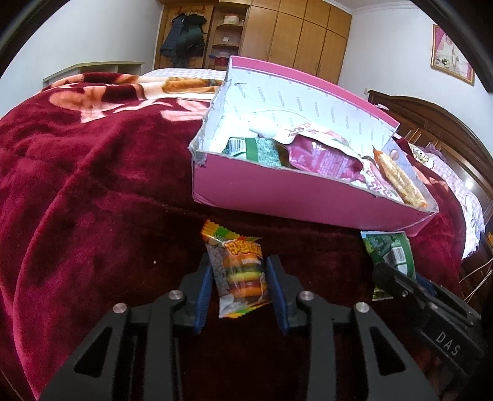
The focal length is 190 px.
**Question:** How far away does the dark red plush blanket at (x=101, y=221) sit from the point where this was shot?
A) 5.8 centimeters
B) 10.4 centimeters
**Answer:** B

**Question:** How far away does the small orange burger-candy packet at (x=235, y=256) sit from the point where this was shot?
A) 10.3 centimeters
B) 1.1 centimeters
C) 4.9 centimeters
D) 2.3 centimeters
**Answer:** A

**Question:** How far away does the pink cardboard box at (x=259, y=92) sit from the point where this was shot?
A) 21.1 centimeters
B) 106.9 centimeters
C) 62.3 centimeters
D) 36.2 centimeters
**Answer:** A

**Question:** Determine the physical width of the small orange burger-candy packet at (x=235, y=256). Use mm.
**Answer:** 29 millimeters.

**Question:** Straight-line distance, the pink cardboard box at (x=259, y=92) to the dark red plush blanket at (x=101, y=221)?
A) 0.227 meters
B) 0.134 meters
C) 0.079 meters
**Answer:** A

